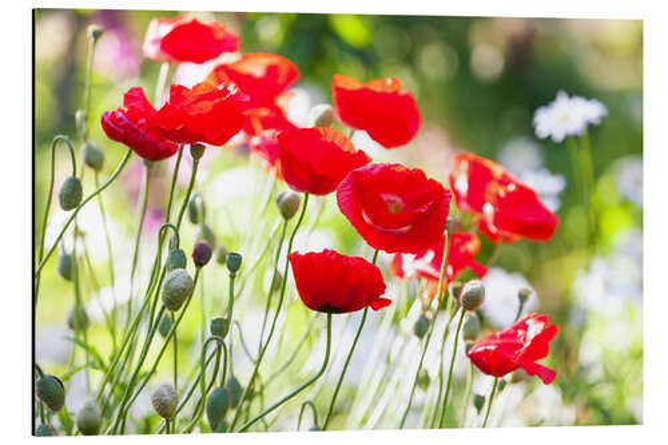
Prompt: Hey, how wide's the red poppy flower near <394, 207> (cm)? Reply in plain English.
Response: I'd estimate 6.5 centimeters.

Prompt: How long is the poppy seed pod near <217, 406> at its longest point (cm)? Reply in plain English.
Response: Around 2.6 centimeters long.

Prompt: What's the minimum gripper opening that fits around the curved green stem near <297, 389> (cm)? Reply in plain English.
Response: It measures about 0.3 centimeters.

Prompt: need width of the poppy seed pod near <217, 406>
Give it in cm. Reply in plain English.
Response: About 1.2 centimeters across.

